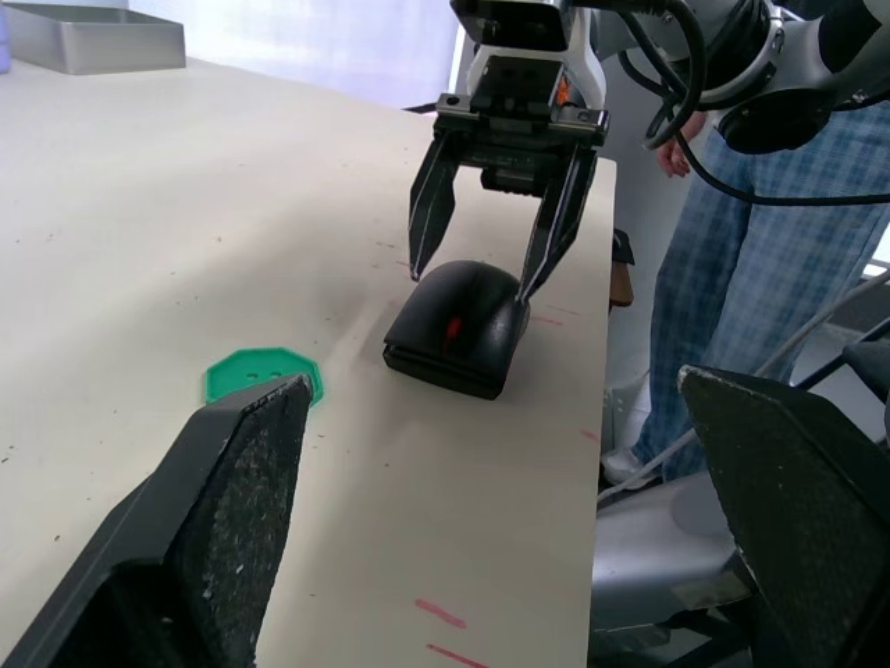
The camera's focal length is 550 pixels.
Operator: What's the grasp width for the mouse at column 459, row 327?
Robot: For the mouse at column 459, row 327, the width is 5.7 cm.
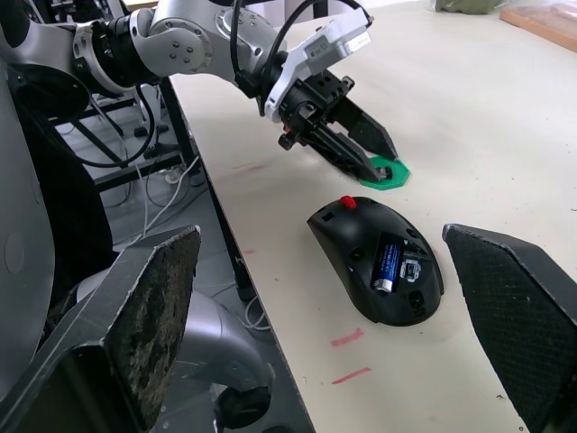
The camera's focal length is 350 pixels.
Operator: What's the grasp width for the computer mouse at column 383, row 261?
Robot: For the computer mouse at column 383, row 261, the width is 6.0 cm.
